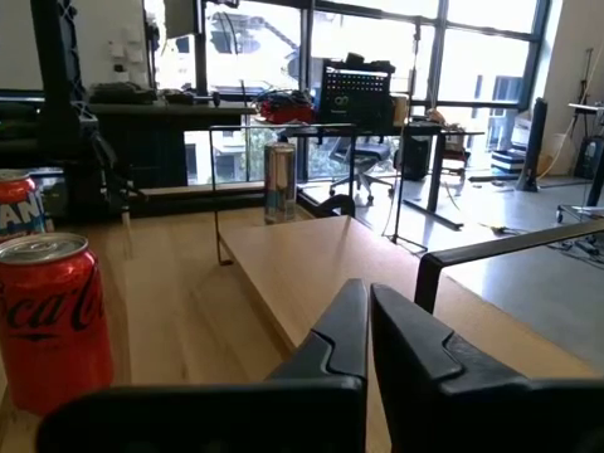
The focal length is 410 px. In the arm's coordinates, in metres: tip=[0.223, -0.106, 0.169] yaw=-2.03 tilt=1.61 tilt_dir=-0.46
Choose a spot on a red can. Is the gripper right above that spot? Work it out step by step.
Red can: pixel (44, 278)
Where the gripper would land: below the picture
Offset right in the picture ~ -0.199 m
Offset up in the picture ~ 0.143 m
Picture right, in the arm's axes = (cos(yaw), sin(yaw)) = (cos(-2.03), sin(-2.03)) = (-0.443, -0.896)
Picture up, in the arm's axes = (-sin(yaw), cos(yaw)) = (0.896, -0.443)
Move = offset right * picture right + offset up * picture up = -0.199 * (-0.443, -0.896) + 0.143 * (0.896, -0.443) = (0.216, 0.115) m
Target = tip + move = (0.223, -0.106) + (0.216, 0.115) = (0.439, 0.009) m
Distance to move = sqrt(0.216**2 + 0.115**2) = 0.245 m
Lined up (within 0.02 m)? 0.245 >= 0.02, so no
